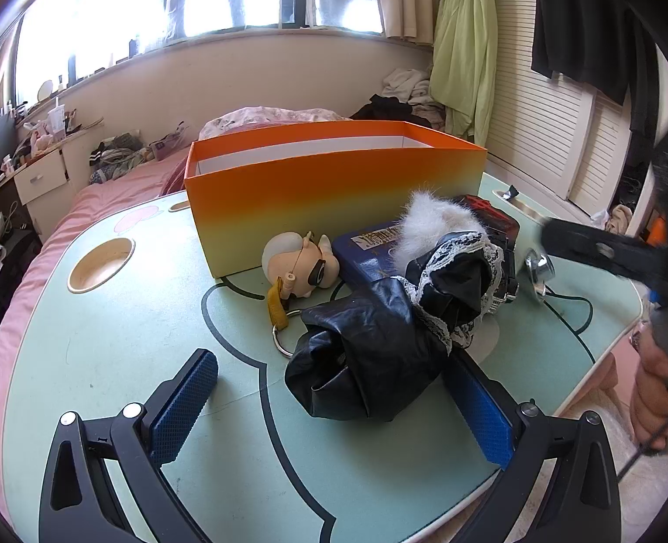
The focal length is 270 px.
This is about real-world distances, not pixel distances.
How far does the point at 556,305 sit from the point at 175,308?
0.836 ft

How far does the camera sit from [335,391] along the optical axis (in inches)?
2.98

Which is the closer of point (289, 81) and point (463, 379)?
point (463, 379)

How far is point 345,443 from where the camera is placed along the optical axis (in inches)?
3.45

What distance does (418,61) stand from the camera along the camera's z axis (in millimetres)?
1119

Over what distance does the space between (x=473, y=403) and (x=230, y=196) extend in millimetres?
147

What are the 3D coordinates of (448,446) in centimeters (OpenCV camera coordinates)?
(4.6, 7.0, 8.4)

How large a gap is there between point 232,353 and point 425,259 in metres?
0.096

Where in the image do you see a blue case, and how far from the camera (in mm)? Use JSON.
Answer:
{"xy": [366, 254], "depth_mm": 146}

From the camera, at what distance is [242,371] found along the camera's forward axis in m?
0.110

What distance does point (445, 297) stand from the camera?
8.0 cm

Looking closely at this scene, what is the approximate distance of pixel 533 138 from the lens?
754mm

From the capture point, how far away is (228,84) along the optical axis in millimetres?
1008

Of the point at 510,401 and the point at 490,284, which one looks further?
the point at 490,284

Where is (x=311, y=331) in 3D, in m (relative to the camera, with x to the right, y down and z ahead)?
(-0.007, 0.020, 0.088)

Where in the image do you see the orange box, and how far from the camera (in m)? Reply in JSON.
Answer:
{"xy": [330, 188], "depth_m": 0.155}

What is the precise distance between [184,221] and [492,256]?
0.239 meters

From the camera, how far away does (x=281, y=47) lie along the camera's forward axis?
962 millimetres

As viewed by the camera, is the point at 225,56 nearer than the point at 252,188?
No

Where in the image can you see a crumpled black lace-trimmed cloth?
[374,350]

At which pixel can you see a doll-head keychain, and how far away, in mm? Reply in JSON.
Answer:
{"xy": [296, 267], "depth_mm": 129}
